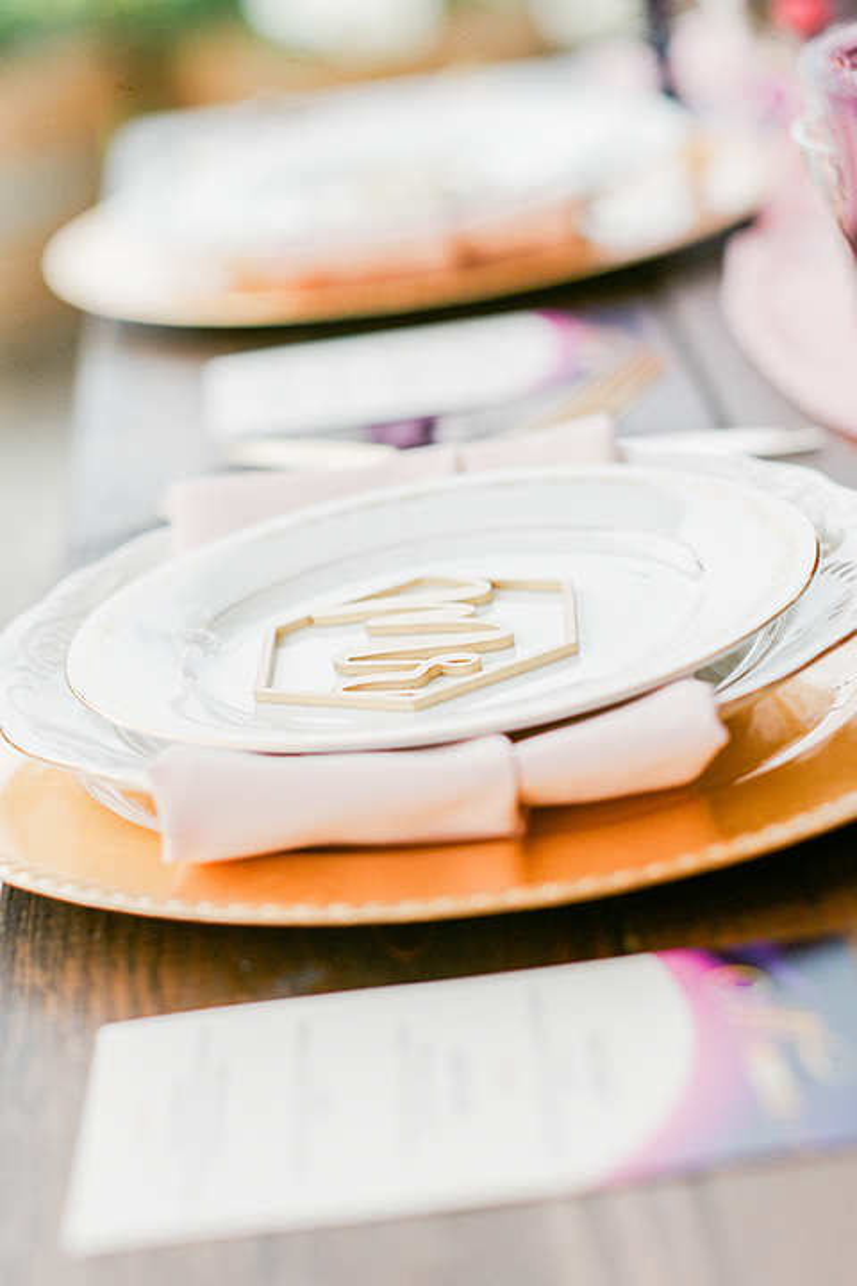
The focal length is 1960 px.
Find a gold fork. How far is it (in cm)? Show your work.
Pixel: (602, 390)
Edge pixels: (513, 433), (661, 359)
Apparent size = sqrt((661 - 513)^2 + (433 - 359)^2) = 165 px
Actual size: about 6.3 cm
Depth = focal length * actual size / apparent size = 1960 * 6.3 / 165 = 74.8 cm
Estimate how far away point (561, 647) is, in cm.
49.1
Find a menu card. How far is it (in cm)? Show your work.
Pixel: (409, 377)
Edge pixels: (206, 406), (631, 342)
Apparent size = sqrt((631 - 206)^2 + (406 - 342)^2) = 430 px
Actual size: about 17.3 cm
Depth = focal length * actual size / apparent size = 1960 * 17.3 / 430 = 78.9 cm
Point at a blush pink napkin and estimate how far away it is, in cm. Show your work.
Pixel: (424, 776)
Edge pixels: (156, 759), (707, 690)
Apparent size = sqrt((707 - 156)^2 + (759 - 690)^2) = 555 px
Actual size: about 13.1 cm
Depth = focal length * actual size / apparent size = 1960 * 13.1 / 555 = 46.3 cm
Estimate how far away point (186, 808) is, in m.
0.460
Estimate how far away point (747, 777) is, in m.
0.468
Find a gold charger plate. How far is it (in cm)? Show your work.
Pixel: (156, 304)
Edge pixels: (54, 288), (750, 213)
Apparent size = sqrt((750 - 54)^2 + (288 - 213)^2) = 700 px
Actual size: about 31.1 cm
Depth = focal length * actual size / apparent size = 1960 * 31.1 / 700 = 87.1 cm
